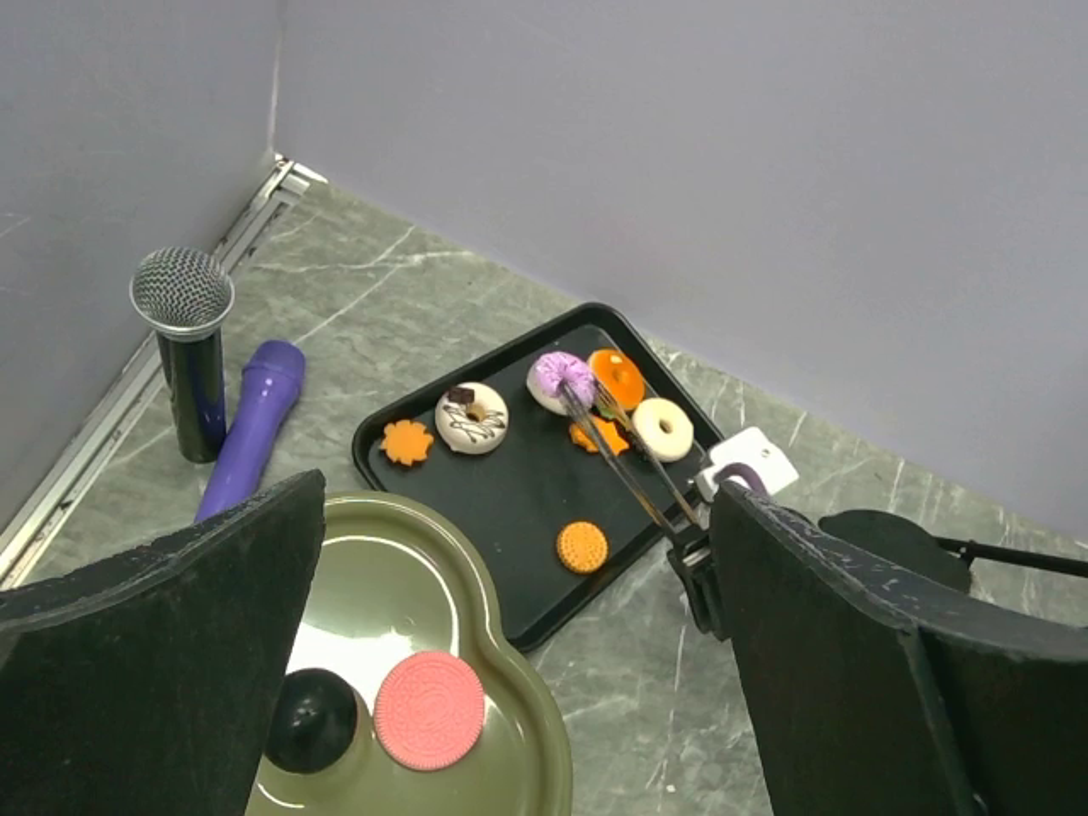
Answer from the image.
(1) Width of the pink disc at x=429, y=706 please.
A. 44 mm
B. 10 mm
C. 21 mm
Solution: A.
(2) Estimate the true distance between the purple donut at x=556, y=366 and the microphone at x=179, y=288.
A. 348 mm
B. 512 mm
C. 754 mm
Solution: A.
